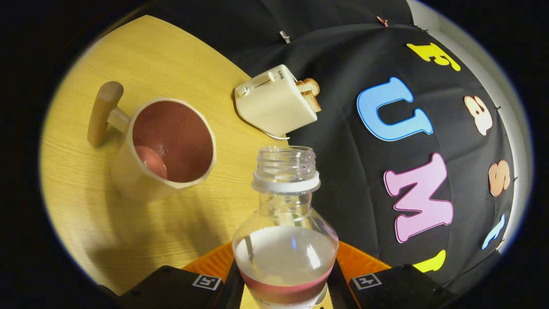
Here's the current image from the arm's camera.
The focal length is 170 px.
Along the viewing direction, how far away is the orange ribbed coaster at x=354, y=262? 3.0 inches
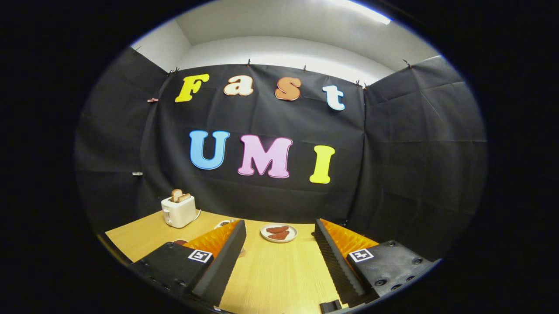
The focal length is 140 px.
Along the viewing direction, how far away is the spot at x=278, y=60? 39.6 inches
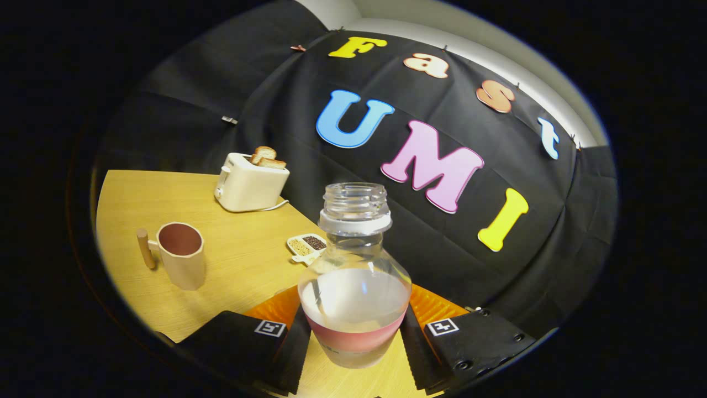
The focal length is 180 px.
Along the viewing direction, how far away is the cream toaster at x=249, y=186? 17.0 inches
